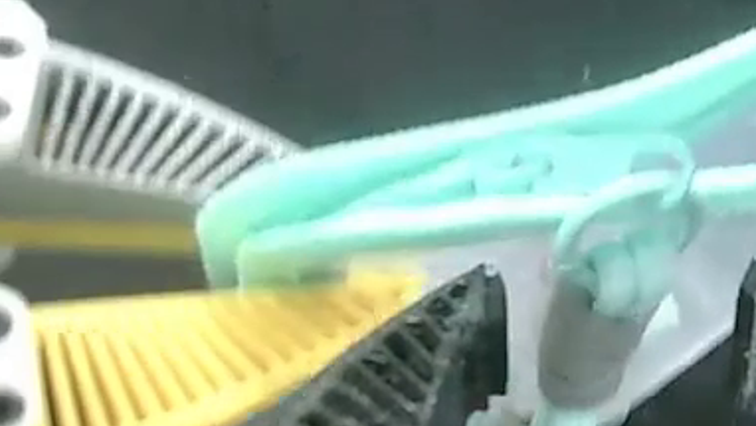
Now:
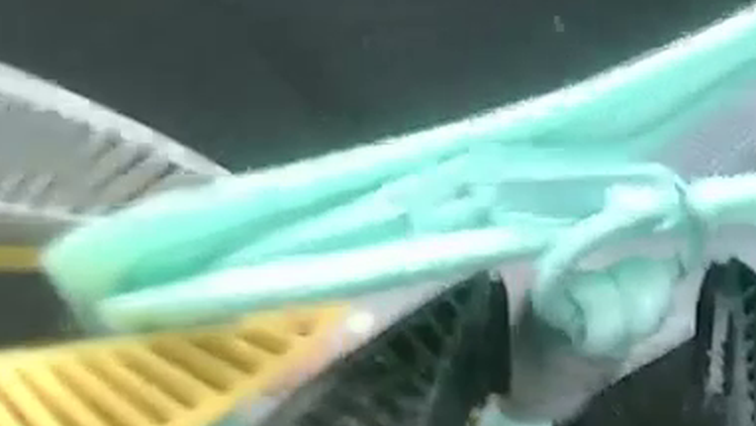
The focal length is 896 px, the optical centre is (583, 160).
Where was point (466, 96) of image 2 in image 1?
hidden
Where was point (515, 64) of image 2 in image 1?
hidden
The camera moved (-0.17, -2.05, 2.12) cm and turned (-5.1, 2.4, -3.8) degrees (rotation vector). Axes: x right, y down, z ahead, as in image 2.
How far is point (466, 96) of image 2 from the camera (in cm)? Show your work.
Match in image 1: hidden, so can't triangulate
Depth ≈ 36.1 cm
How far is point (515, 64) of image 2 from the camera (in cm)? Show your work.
Match in image 1: hidden, so can't triangulate
Depth ≈ 37.5 cm
